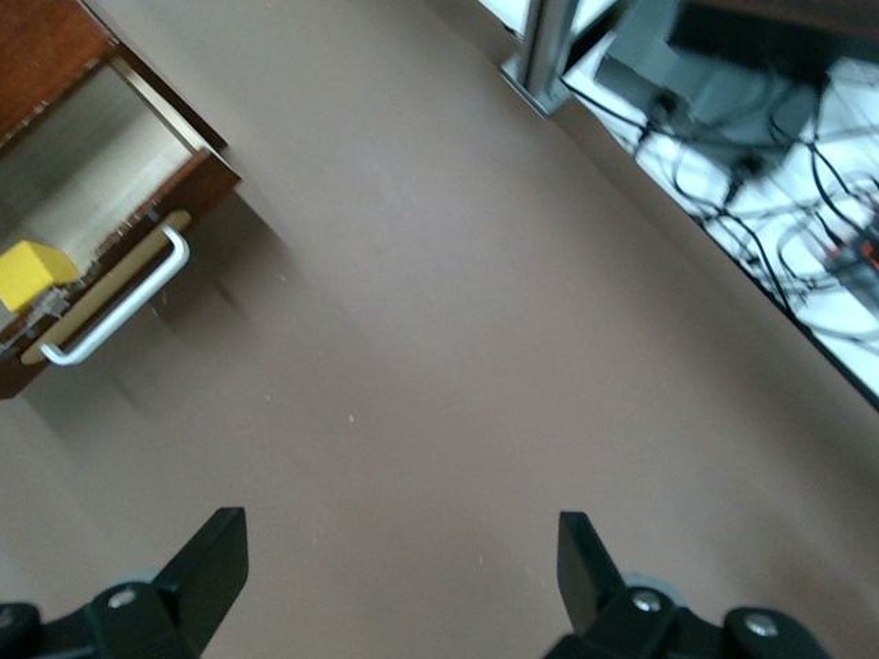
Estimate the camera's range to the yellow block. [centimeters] It's about 47.6 cm away.
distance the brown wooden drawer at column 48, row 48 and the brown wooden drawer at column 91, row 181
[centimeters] Estimated: 11.8 cm.
